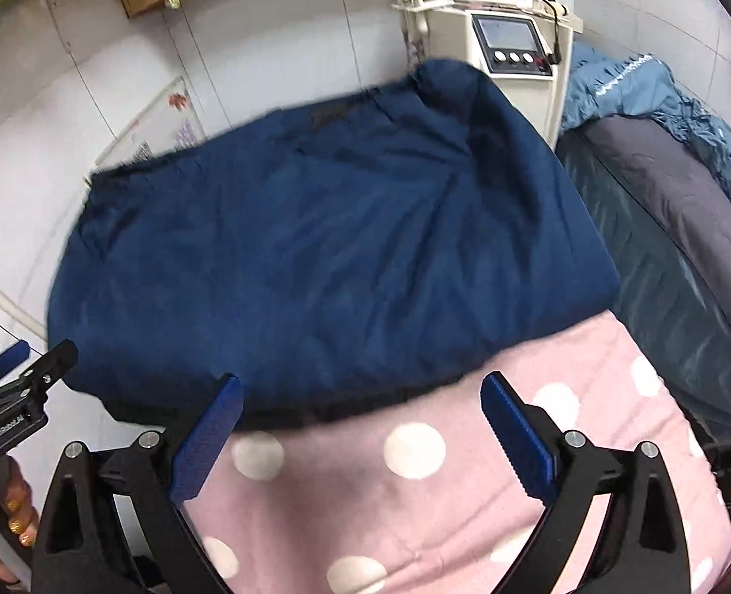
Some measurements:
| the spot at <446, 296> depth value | 18.1 cm. |
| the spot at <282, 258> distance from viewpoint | 20.5 cm. |
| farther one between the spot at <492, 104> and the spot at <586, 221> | The spot at <492, 104>. |
